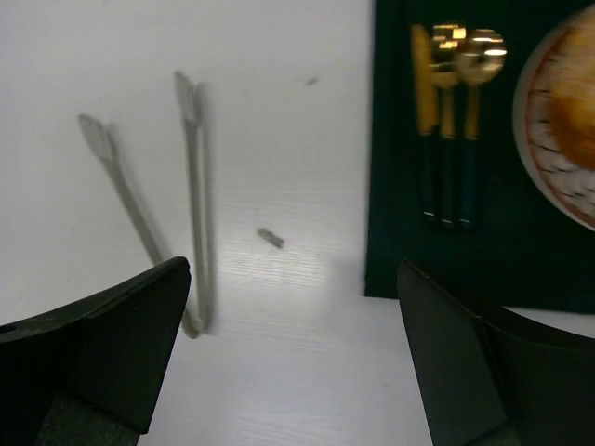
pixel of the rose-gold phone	Not in this picture.
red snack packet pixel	Red snack packet not found.
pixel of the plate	(561, 121)
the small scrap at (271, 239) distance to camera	0.359m.
